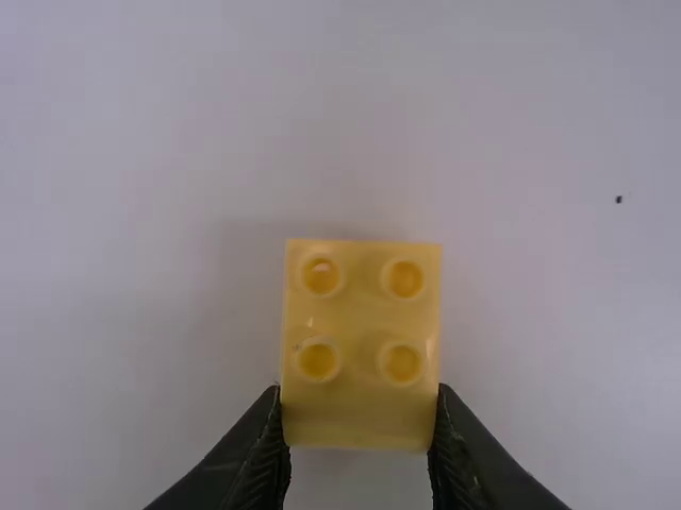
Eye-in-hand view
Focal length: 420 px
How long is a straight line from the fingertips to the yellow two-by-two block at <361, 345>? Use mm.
19 mm
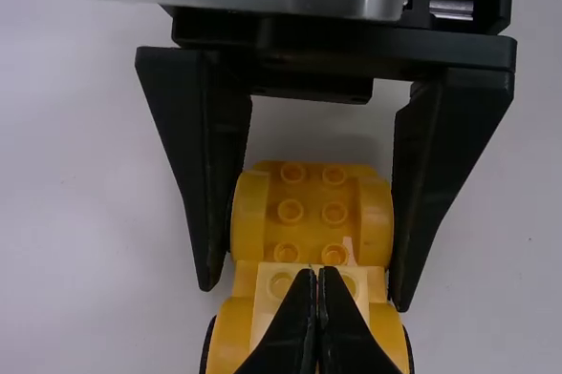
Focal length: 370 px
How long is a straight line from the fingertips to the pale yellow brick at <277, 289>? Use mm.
13 mm
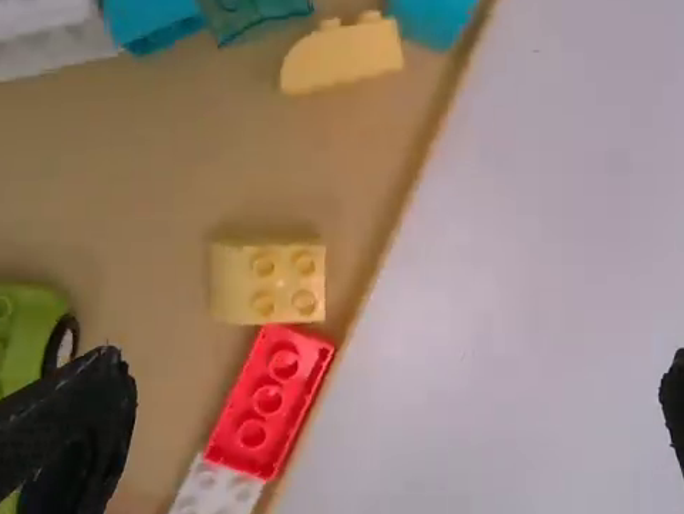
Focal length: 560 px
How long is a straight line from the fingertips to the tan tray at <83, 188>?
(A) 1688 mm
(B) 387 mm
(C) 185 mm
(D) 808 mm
(C) 185 mm
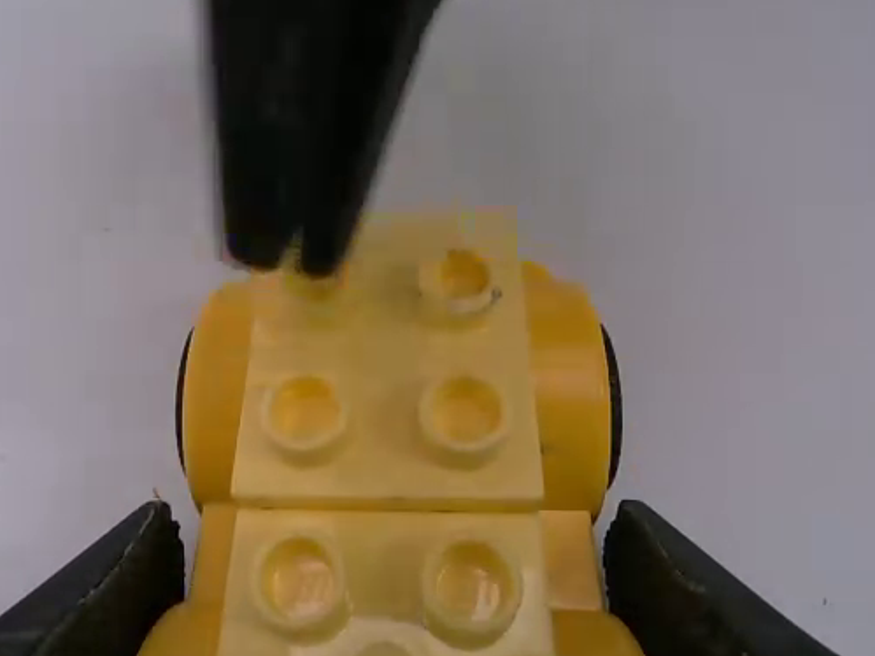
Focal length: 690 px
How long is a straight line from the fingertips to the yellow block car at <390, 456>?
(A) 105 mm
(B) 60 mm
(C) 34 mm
(C) 34 mm
